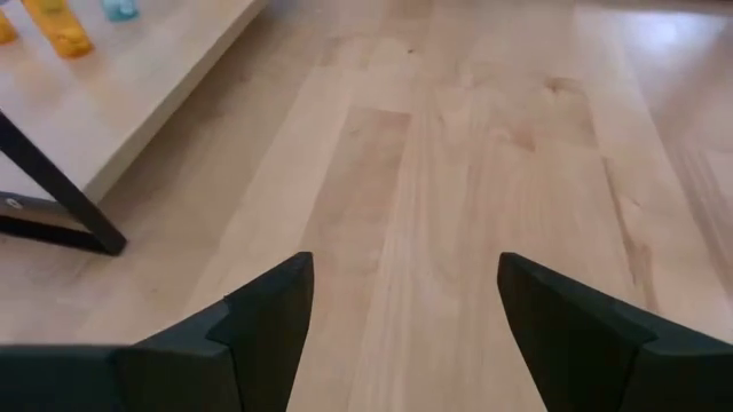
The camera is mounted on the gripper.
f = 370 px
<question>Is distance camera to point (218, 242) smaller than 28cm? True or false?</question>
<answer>true</answer>
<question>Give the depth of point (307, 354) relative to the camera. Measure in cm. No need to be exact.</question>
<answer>around 18cm</answer>
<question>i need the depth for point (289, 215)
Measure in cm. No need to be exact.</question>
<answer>around 23cm</answer>
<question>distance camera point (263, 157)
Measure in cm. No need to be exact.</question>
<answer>around 26cm</answer>
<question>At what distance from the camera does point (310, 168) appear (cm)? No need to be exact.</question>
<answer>around 25cm</answer>
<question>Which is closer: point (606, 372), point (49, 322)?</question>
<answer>point (606, 372)</answer>
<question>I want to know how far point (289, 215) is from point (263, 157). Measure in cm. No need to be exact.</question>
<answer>around 6cm</answer>
